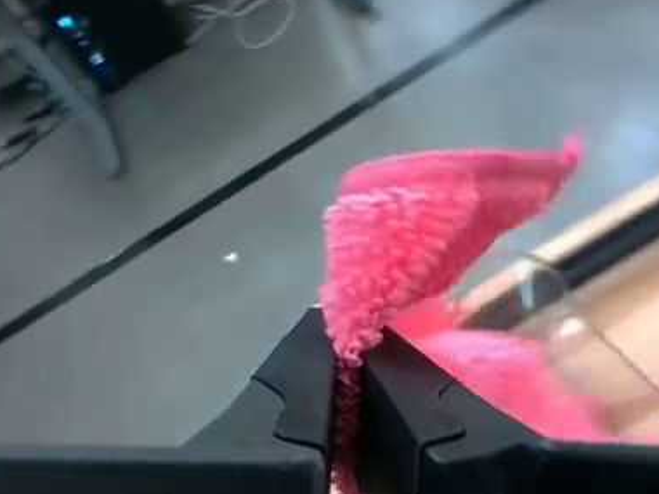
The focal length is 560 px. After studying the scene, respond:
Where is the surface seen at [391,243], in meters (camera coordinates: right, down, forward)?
(0.010, -0.001, 0.096)

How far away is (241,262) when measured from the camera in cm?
175.8

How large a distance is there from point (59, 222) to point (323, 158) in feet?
3.819

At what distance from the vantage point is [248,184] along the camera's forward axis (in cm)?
195.2

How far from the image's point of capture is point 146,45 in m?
2.553

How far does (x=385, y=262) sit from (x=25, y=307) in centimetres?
225.4

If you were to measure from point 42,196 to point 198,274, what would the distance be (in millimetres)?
1089

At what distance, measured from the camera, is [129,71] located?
2605 millimetres

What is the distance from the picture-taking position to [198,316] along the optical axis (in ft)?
5.590

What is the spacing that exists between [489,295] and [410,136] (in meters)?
1.420

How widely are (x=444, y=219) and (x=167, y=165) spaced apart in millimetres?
2219

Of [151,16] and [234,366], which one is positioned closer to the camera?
[234,366]

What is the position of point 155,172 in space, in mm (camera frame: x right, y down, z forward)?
(-696, -297, 2190)

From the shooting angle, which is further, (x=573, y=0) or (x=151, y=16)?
(x=151, y=16)

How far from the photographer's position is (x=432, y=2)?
214.8 centimetres

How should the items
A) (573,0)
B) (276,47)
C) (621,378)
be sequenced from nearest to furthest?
(621,378), (573,0), (276,47)

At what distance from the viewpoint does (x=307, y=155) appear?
1931mm

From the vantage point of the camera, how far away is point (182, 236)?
1.923m

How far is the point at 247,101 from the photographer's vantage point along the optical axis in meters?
2.228

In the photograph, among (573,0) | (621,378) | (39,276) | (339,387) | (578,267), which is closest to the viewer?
(339,387)

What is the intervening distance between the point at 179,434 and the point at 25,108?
2.304m

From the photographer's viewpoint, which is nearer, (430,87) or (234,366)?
(234,366)

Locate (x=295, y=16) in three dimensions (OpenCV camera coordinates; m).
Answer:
(-0.152, -1.017, 2.451)
